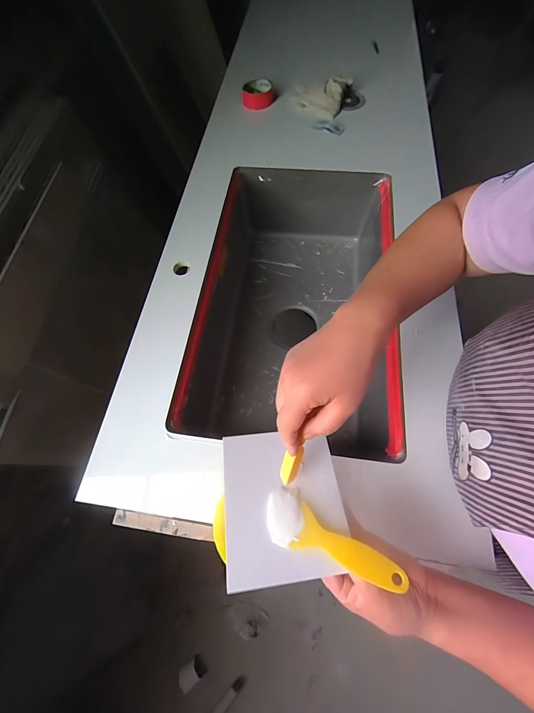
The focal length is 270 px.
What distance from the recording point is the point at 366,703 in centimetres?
86.2

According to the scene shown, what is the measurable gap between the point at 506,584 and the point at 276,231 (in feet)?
2.851

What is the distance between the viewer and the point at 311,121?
2.288ft

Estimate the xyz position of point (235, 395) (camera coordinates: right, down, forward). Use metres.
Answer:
(-0.079, 0.096, 0.666)

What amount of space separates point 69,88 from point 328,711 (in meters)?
2.335

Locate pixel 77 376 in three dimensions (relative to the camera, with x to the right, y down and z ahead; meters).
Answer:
(-0.508, 0.054, 0.720)

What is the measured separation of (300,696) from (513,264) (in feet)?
4.379

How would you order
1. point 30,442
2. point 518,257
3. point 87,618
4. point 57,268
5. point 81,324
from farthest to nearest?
point 87,618, point 81,324, point 57,268, point 30,442, point 518,257

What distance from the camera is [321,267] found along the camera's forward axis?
0.806 m

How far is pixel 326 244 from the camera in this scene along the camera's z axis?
84.3 cm

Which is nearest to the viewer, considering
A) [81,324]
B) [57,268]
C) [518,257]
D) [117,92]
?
[518,257]

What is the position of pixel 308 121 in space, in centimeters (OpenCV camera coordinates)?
(10.8, -61.1, 70.1)

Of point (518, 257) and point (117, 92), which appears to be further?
point (117, 92)

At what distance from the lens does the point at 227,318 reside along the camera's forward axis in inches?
29.19

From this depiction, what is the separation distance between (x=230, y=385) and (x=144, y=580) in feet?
2.792

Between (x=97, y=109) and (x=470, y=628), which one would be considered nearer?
(x=470, y=628)

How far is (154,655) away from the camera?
93.0 cm

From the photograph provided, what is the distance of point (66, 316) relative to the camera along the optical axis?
0.693 m

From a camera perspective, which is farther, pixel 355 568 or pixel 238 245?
pixel 238 245

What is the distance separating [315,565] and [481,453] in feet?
0.663

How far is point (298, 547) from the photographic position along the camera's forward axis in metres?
0.277

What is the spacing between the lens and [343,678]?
0.872 m

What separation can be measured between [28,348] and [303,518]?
0.726m
